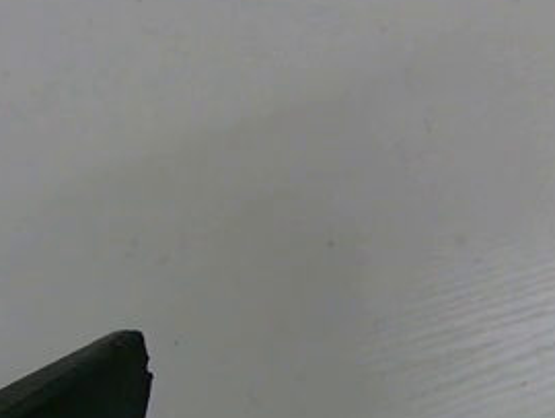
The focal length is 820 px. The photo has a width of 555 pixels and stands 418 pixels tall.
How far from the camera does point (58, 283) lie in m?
0.428

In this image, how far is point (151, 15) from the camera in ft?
1.544

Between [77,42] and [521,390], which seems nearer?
[521,390]

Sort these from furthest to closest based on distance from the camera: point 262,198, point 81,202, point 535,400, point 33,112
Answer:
point 33,112 > point 81,202 > point 262,198 > point 535,400

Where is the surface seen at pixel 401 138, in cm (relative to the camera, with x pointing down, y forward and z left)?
(-3.4, 39.8, -6.2)

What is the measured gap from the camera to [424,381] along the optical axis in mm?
354

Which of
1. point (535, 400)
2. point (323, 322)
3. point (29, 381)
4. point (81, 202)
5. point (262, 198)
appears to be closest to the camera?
point (29, 381)

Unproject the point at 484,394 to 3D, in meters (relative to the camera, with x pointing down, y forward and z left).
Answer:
(0.081, 0.344, -0.090)

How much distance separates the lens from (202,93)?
17.40 inches

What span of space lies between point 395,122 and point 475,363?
12.6 centimetres

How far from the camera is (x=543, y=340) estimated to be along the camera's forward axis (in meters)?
0.343

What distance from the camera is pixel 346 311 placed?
0.376m

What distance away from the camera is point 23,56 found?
487mm

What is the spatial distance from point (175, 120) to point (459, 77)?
14.9 centimetres

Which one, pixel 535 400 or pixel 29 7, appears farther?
pixel 29 7

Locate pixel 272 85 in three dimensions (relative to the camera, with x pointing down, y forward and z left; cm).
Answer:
(-6.4, 43.1, 0.1)

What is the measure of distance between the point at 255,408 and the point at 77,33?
9.42 inches

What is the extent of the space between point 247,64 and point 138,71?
0.062 meters

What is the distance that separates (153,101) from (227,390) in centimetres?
16.1

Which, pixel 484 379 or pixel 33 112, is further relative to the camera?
pixel 33 112

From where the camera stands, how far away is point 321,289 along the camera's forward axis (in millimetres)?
383

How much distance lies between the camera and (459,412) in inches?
13.56
